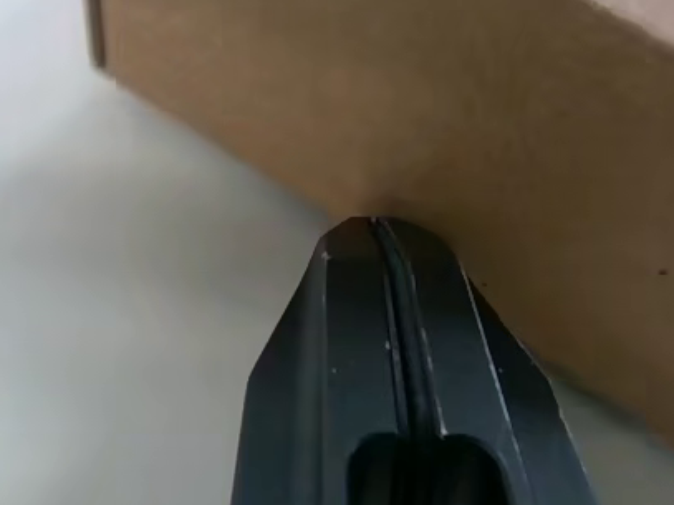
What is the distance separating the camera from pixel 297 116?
86 mm

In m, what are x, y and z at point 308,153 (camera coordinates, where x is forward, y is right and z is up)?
(0.090, -0.004, 0.014)

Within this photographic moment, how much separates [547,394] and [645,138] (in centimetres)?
2.7

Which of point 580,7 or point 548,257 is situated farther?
point 548,257

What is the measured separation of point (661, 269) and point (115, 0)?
0.078 meters

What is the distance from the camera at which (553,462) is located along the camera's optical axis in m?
0.058

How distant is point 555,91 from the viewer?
0.210 feet

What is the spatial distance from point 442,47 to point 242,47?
0.092 feet

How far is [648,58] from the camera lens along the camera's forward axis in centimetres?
5.8

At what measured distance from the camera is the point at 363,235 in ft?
0.246

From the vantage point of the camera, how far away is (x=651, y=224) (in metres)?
0.070

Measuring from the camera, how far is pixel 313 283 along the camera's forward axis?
0.238 ft

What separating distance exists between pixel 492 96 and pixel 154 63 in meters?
0.052

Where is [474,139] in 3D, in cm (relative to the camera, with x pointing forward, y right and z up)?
(7.4, 1.6, 1.3)

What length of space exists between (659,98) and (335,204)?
4.6 cm

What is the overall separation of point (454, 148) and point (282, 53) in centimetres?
2.4

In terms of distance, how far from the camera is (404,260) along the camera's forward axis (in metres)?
0.071

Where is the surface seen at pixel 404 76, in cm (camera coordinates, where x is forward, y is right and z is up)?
(7.2, 0.8, 2.0)

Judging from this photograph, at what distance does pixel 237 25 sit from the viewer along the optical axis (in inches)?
3.15
